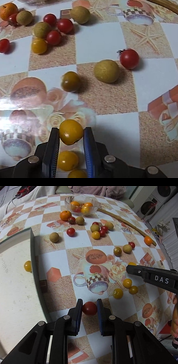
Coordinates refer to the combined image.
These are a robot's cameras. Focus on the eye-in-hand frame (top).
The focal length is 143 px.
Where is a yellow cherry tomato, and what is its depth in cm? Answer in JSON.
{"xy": [71, 132], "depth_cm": 11.4}
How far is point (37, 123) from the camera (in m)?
0.164
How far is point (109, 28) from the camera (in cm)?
17.7
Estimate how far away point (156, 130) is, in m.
0.133
